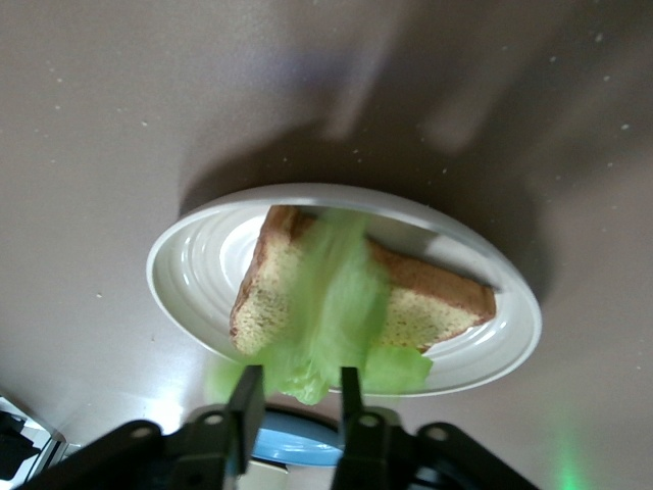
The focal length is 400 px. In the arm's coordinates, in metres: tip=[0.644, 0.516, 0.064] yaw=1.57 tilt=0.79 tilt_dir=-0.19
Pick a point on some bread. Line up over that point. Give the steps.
Bread: at (434, 305)
Where the gripper would land: (315, 332)
Offset right in the image: about 0.053 m
Offset up in the image: about 0.005 m
Image right, in the arm's axes = (cos(yaw), sin(yaw)) = (cos(1.57), sin(1.57)) = (0.001, 1.000)
Image up, in the arm's axes = (-sin(yaw), cos(yaw)) = (-1.000, 0.001)
Move = offset right * image right + offset up * image up = 0.053 * (0.001, 1.000) + 0.005 * (-1.000, 0.001) = (-0.005, 0.053) m
Goal = tip + move = (0.644, 0.516) + (-0.005, 0.053) = (0.639, 0.569) m
Length of the move = sqrt((-0.005)^2 + 0.053^2) = 0.053 m
Lined up to begin with (within 0.02 m)? 0.053 >= 0.02, so no
